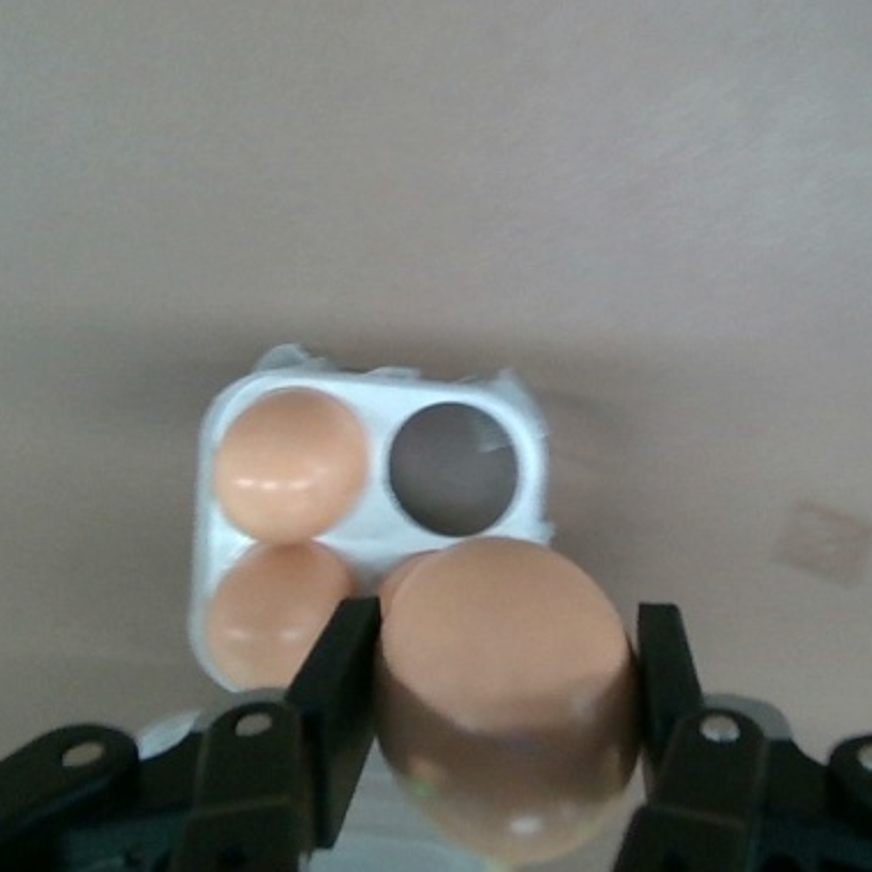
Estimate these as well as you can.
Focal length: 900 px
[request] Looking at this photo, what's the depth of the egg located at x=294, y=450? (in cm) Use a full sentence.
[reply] Seen from the camera, the egg located at x=294, y=450 lies at a depth of 25 cm.
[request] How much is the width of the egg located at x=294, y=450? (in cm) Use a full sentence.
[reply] Edge to edge, the egg located at x=294, y=450 spans 4 cm.
